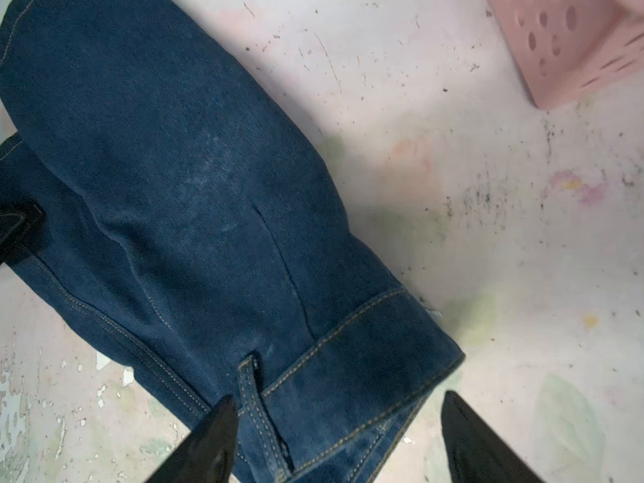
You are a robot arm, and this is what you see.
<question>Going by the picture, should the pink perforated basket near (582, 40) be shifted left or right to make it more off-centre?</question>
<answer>Right.</answer>
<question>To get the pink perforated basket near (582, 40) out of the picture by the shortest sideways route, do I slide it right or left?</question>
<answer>Right.</answer>
